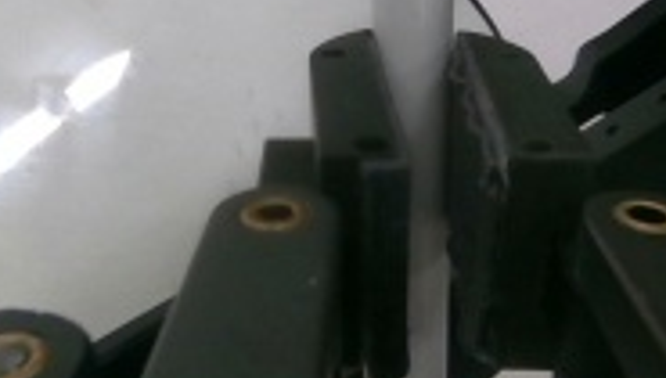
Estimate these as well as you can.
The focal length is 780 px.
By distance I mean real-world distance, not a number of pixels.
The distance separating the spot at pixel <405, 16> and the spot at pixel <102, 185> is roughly 116 mm.
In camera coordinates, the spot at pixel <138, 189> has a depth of 203 mm.
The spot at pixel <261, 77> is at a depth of 233 mm.
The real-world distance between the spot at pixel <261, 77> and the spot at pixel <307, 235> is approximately 161 mm.
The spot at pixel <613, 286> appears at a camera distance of 72 mm.
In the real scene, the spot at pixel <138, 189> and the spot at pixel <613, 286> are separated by 152 mm, point to point.
